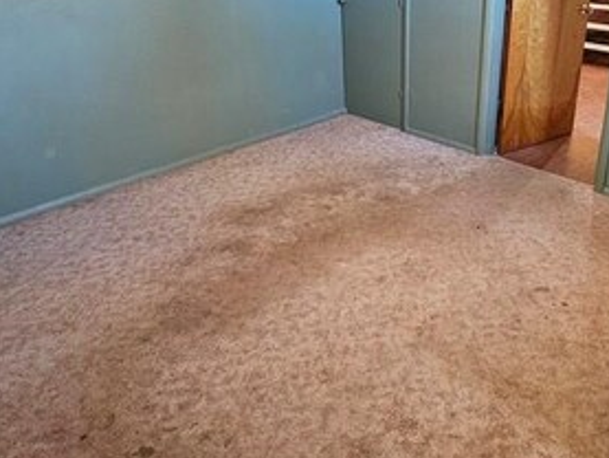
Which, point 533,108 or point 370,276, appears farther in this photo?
point 533,108

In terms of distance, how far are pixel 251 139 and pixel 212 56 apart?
68 centimetres

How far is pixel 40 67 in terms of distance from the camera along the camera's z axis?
3.23 m

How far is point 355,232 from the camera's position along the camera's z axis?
121 inches

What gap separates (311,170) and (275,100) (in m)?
0.76

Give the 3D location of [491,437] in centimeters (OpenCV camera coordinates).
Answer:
(60, 64, 188)

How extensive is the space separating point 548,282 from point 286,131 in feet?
7.98

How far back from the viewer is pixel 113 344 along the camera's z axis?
2443 mm

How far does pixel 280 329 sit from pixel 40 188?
1.79 metres

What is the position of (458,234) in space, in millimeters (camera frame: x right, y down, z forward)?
(792, 18, 2954)

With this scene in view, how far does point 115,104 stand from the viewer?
3554 mm

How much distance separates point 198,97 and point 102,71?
2.06 ft

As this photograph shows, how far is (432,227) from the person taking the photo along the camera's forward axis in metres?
3.04

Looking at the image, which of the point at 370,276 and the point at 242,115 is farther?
the point at 242,115

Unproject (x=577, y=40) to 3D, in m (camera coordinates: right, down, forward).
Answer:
(1.91, -1.31, 3.81)

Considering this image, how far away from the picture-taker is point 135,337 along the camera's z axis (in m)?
2.47

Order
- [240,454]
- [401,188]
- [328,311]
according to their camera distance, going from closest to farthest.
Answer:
1. [240,454]
2. [328,311]
3. [401,188]

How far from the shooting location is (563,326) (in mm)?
2273

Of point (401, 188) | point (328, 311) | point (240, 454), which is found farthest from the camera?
point (401, 188)

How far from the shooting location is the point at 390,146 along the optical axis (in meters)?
4.08

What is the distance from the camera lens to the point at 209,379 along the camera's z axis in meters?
2.23

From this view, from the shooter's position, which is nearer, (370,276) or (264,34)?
(370,276)

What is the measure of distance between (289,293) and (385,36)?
2.29 m
